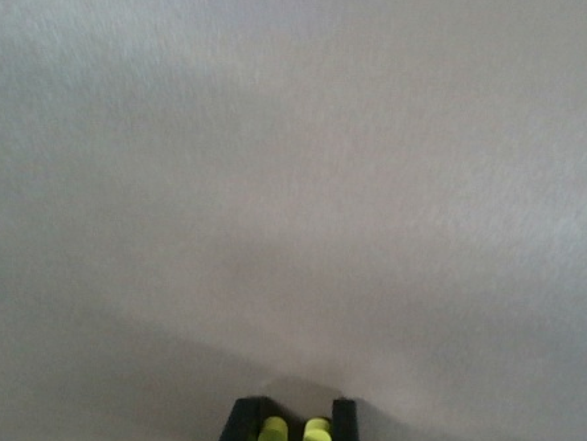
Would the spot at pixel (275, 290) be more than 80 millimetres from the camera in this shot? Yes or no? Yes
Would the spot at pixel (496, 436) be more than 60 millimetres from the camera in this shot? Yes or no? Yes
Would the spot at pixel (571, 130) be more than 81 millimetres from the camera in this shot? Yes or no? Yes
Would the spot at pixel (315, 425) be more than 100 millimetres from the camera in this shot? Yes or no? Yes
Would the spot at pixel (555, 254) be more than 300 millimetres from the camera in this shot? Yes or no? No
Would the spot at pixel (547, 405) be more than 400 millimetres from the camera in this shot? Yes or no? No
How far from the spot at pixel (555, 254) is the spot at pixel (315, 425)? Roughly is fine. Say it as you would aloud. Eighty-nine millimetres
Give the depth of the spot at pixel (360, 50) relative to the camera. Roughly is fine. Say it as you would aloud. One hundred forty-five millimetres
